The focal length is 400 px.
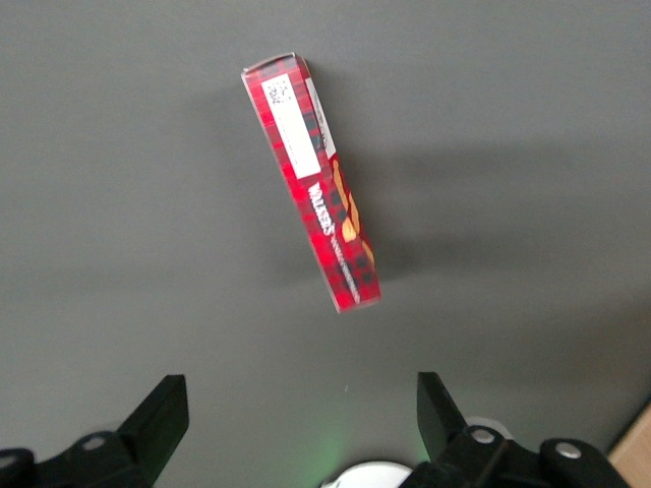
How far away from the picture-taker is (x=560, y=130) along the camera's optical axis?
372 mm

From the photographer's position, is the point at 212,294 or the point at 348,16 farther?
the point at 212,294

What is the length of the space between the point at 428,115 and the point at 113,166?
0.325 metres

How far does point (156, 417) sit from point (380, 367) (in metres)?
0.418

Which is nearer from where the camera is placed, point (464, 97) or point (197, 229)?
point (464, 97)

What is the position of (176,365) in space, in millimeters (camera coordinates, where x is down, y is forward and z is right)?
(156, 526, -203)

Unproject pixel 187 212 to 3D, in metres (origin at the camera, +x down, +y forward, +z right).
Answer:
(-0.040, 0.430, -0.154)

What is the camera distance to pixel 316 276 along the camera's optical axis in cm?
45.5

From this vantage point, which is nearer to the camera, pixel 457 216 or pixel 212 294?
pixel 457 216

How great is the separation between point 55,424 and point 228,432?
0.263 meters

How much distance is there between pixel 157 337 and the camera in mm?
506

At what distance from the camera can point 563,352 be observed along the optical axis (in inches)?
19.04

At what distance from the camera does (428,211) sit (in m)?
0.415

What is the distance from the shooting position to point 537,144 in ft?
1.243

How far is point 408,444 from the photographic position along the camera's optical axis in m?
0.569

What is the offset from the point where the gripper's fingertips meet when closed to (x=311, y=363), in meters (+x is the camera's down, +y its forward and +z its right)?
(0.096, 0.349, -0.009)

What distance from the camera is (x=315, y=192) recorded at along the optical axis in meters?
0.305

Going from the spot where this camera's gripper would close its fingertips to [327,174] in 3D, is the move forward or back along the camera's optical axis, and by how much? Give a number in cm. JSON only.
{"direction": "forward", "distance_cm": 13.6}

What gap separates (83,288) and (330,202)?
0.356 m

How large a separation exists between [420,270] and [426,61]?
21.5 cm

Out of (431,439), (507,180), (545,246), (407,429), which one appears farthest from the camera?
(407,429)

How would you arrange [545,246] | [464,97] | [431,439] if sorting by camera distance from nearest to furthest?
[431,439] → [464,97] → [545,246]

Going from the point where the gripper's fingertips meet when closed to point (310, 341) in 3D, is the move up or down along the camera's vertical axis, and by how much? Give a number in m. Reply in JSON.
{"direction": "down", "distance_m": 0.063}

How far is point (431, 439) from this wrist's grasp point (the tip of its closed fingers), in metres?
0.059

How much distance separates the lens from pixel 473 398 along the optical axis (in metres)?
0.523

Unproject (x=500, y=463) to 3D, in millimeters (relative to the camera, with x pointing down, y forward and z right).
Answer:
(51, 94, 41)

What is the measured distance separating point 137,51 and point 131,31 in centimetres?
1.7
